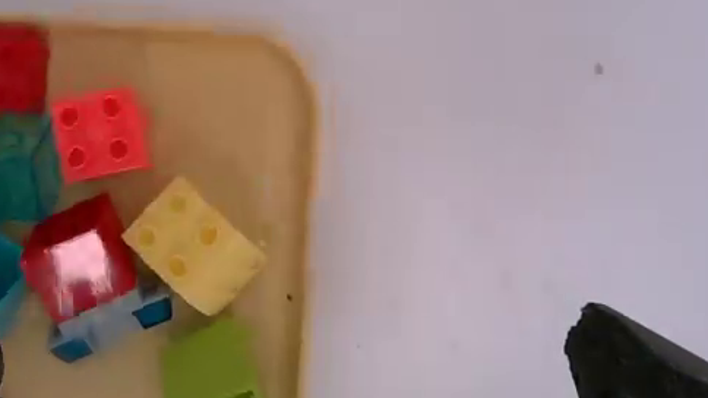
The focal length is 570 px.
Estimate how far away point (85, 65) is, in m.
0.240
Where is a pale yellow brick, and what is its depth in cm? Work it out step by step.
Pixel: (195, 245)
Endpoints: (148, 206), (242, 292)
Span in pixels = √((242 − 148)² + (292 − 206)²) = 127 px
Actual span ≈ 5.0 cm
Distance = focal length × actual span / span in pixels = 570 × 5.0 / 127 = 22.4 cm
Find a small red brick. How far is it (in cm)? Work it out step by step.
Pixel: (100, 135)
Endpoints: (56, 144), (146, 123)
Span in pixels = √((146 − 56)² + (144 − 123)²) = 92 px
Actual span ≈ 3.5 cm
Distance = focal length × actual span / span in pixels = 570 × 3.5 / 92 = 21.7 cm
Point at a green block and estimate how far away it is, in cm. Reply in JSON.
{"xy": [214, 381], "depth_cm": 20.3}
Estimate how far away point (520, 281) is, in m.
0.231
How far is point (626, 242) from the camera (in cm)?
23.1
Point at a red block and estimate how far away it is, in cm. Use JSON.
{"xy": [78, 258], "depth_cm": 20.9}
